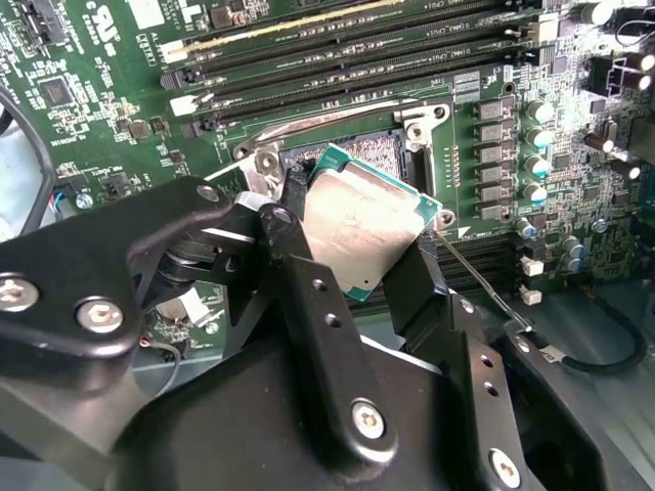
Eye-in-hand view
I want to know how far point (445, 435) is from the camera.
1. 7.8 inches
2. 3.0 inches
3. 12.5 inches
4. 4.9 inches
Answer: 2. 3.0 inches
what is distance of point (148, 132) to the camera
1. 4.0 inches
2. 7.4 inches
Answer: 2. 7.4 inches
Tell me which of the cpu at (360, 228) and point (561, 223) is more distant from the lens.
1. the cpu at (360, 228)
2. point (561, 223)
Answer: 2. point (561, 223)
Now find how far the cpu at (360, 228) is from point (617, 158).
1. 5.8 inches
2. 3.8 inches
Answer: 1. 5.8 inches
Please tell me the depth of point (112, 174) as seen from the camera.
1. 20.6 inches
2. 12.7 inches
3. 7.9 inches
4. 33.4 inches
Answer: 3. 7.9 inches
the depth at point (133, 145)?
1. 7.6 inches
2. 3.9 inches
Answer: 1. 7.6 inches
what depth is point (386, 309) at
1. 9.5 inches
2. 4.8 inches
Answer: 1. 9.5 inches
